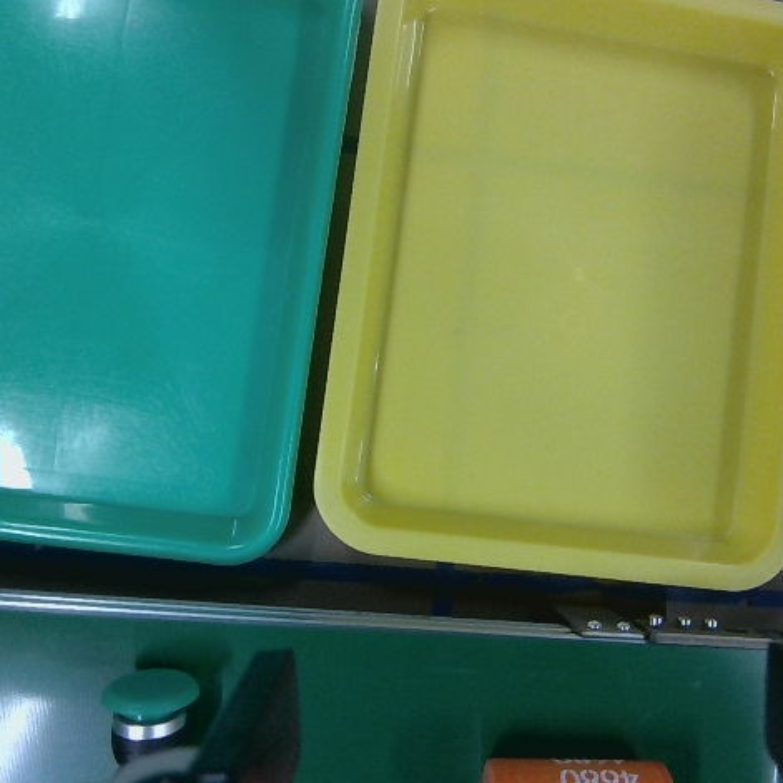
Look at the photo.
**Can you confirm the jaws are lined up with the yellow tray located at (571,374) to within 4 cm?**
No

**Should the hand be moved left or right to match up with the green-capped button?**
Left

**Given the gripper's current pointing direction, how far ahead of the fingertips is the green-capped button (cm)?**
Roughly 16.9 cm

